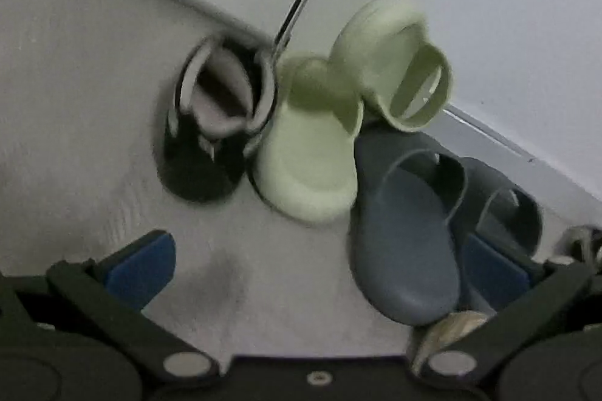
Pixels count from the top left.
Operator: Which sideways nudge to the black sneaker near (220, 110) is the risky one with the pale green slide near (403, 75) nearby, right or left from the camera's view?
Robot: right
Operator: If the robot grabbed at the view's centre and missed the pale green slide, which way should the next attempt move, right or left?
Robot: right
